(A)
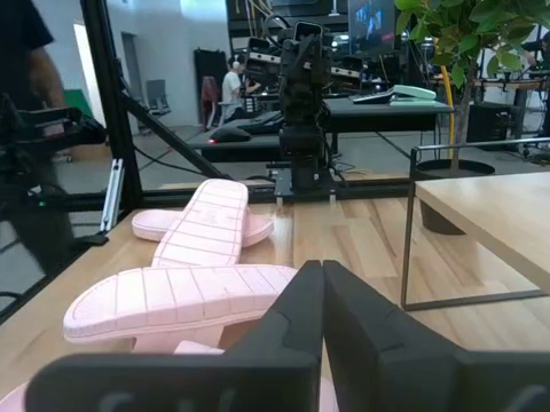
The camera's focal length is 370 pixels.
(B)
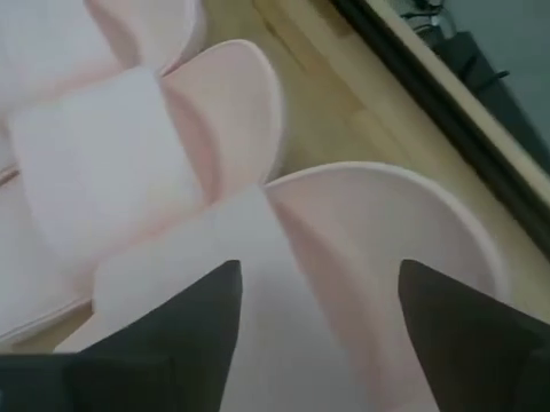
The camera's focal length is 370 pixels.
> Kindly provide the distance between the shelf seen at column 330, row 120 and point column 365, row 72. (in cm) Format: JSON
{"estimate_cm": 5.9}
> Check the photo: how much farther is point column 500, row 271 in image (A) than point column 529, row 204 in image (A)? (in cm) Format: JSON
{"estimate_cm": 17.6}
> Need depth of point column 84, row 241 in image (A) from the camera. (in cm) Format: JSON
{"estimate_cm": 64.9}
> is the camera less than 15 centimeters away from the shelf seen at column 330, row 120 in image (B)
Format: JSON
{"estimate": false}
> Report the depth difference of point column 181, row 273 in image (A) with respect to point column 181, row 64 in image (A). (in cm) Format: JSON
{"estimate_cm": -411.4}
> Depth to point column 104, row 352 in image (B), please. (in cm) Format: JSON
{"estimate_cm": 5.8}
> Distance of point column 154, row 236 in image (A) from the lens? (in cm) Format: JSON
{"estimate_cm": 63.2}
